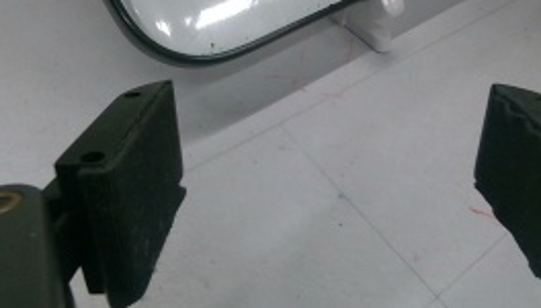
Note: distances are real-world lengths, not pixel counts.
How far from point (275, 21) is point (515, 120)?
0.12 meters

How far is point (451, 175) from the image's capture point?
0.18 metres

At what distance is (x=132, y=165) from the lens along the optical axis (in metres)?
0.08

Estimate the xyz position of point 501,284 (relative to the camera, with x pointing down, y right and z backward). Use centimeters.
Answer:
(4.7, 8.3, -15.3)

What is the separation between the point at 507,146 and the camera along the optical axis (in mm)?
94

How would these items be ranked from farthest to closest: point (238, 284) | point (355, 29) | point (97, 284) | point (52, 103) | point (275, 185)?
point (355, 29) > point (52, 103) > point (275, 185) > point (238, 284) > point (97, 284)

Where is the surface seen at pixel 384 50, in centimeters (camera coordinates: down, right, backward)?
(-5.3, 5.8, -22.4)

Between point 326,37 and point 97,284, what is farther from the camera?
point 326,37

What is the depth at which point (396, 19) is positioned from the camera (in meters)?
0.24

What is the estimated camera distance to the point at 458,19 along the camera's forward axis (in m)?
0.24

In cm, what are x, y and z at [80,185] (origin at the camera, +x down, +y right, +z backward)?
(0.5, -3.2, -7.7)

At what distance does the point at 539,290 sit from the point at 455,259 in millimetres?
31

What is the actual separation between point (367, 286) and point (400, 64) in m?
0.12

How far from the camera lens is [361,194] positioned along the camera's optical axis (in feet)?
0.57

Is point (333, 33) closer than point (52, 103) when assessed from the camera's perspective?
No

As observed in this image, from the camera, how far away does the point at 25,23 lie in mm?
227

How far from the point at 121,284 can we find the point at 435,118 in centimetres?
16.0

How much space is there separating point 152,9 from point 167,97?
71 millimetres

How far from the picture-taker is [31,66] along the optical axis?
210mm

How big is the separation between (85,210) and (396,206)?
123 mm

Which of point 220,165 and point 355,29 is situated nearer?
point 220,165

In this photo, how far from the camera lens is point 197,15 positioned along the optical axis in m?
0.17

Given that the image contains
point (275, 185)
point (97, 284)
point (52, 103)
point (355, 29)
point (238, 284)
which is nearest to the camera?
point (97, 284)
